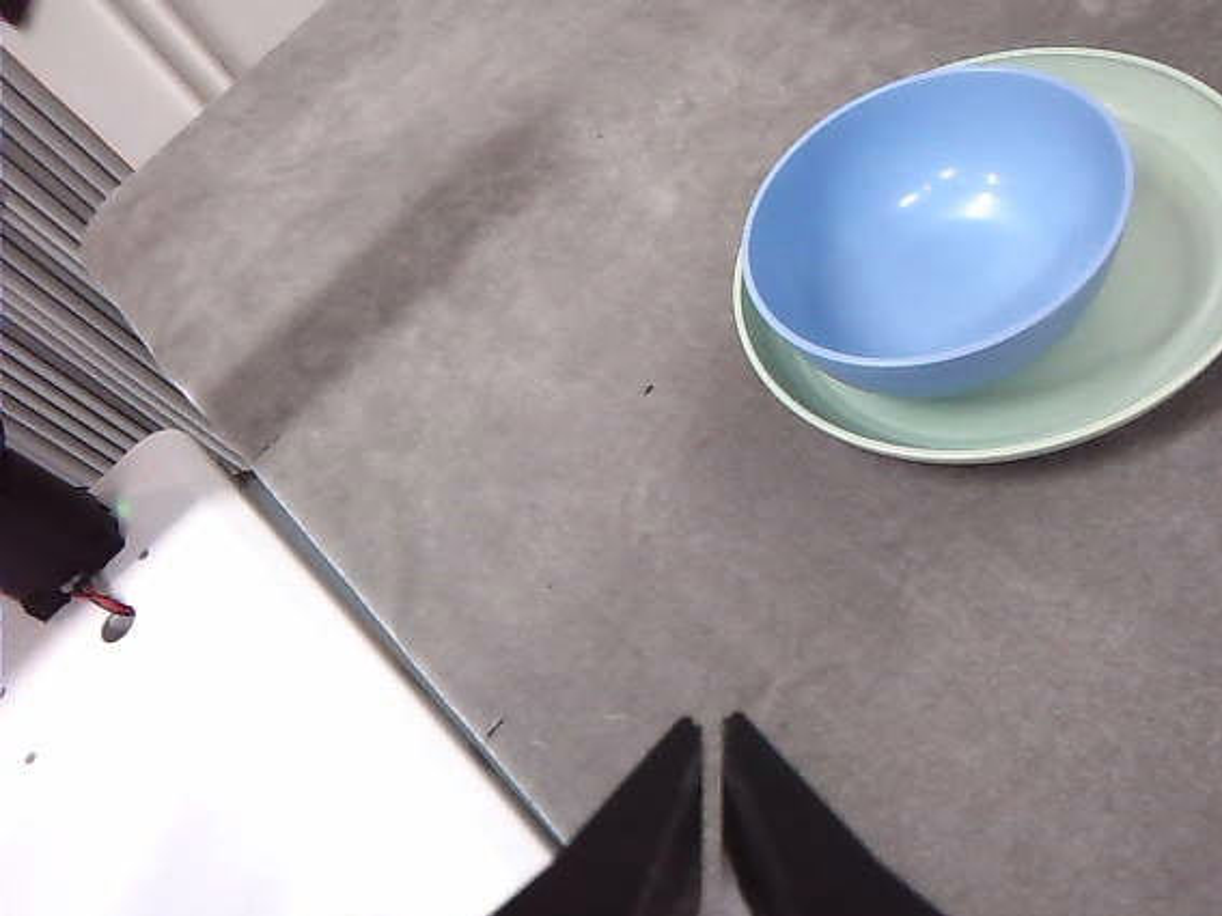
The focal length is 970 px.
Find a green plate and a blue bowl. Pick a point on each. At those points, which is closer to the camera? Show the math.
Green plate: at (1203, 231), depth ≈ 36.0 cm
Blue bowl: at (932, 238), depth ≈ 40.0 cm
Compare the depths: 36.0 < 40.0
Closer: green plate
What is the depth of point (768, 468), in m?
0.386
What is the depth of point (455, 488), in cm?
43.5
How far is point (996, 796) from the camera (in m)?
0.299
